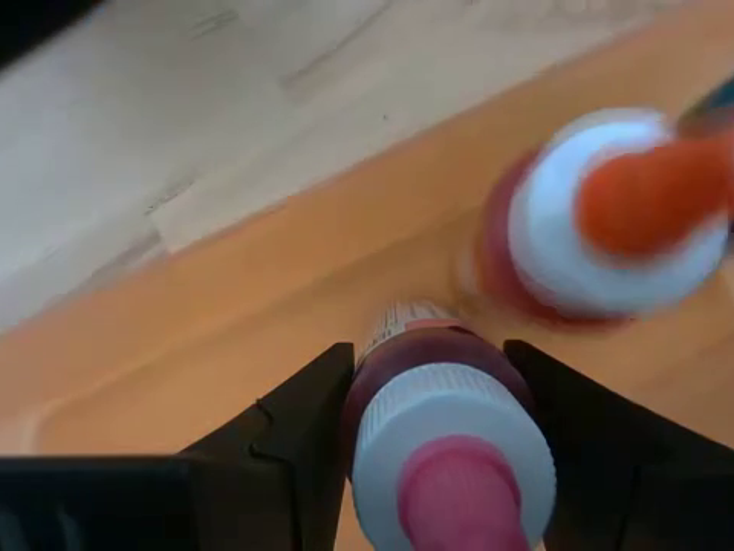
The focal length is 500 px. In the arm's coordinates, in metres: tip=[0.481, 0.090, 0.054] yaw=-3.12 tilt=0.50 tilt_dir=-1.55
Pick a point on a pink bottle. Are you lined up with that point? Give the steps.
Pink bottle: pixel (445, 433)
Spot straight below the gripper: (434, 366)
Offset right in the picture ≈ -0.003 m
Offset up in the picture ≈ -0.007 m
Picture right, in the arm's axes = (cos(yaw), sin(yaw)) = (cos(-3.12), sin(-3.12)) = (-1.000, -0.022)
Picture up, in the arm's axes = (-sin(yaw), cos(yaw)) = (0.022, -1.000)
Move = offset right × picture right + offset up × picture up = -0.003 × (-1.000, -0.022) + (-0.007) × (0.022, -1.000) = (0.003, 0.007) m
Goal = tip + move = (0.481, 0.090) + (0.003, 0.007) = (0.484, 0.097) m
Distance to move = √(0.003² + 0.007²) = 0.008 m
Lined up (within 0.02 m)? 0.008 < 0.02, so yes
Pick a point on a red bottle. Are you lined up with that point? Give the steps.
Red bottle: pixel (603, 222)
Spot straight below the gripper: (434, 366)
Offset right in the picture ≈ 0.021 m
Offset up in the picture ≈ 0.022 m
Picture right, in the arm's axes = (cos(yaw), sin(yaw)) = (cos(-3.12), sin(-3.12)) = (-1.000, -0.022)
Picture up, in the arm's axes = (-sin(yaw), cos(yaw)) = (0.022, -1.000)
Move = offset right × picture right + offset up × picture up = 0.021 × (-1.000, -0.022) + 0.022 × (0.022, -1.000) = (-0.021, -0.022) m
Goal = tip + move = (0.481, 0.090) + (-0.021, -0.022) = (0.460, 0.068) m
Distance to move = √((-0.021)² + (-0.022)²) = 0.030 m
Lined up (within 0.02 m)? 0.030 ≥ 0.02, so no
